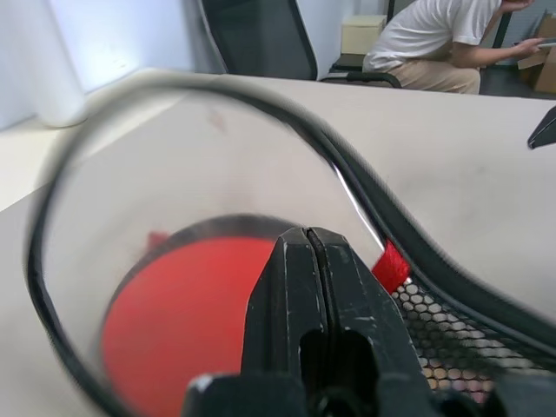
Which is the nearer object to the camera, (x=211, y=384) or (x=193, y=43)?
(x=211, y=384)

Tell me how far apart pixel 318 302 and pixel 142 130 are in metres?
0.489

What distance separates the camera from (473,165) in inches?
14.52

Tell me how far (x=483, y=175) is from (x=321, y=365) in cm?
36.3

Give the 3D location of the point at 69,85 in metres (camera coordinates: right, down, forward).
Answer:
(-0.332, -0.199, 0.537)

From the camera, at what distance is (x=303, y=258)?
0.240 ft

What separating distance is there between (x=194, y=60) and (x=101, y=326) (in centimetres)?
88.5

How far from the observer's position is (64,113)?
0.548 metres

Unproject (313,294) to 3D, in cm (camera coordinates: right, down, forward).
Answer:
(0.7, 1.6, 6.5)

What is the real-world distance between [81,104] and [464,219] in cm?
58.0

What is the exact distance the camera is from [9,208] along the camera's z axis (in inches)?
13.65

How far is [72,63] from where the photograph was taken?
1.759 feet

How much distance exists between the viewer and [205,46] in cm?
97.5

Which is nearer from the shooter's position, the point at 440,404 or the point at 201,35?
the point at 440,404

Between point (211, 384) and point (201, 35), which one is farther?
point (201, 35)

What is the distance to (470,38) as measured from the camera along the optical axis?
1.296 m

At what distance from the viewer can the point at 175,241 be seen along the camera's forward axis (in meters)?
0.262

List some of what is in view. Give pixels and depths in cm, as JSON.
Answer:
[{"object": "person", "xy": [439, 39], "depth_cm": 140.6}]
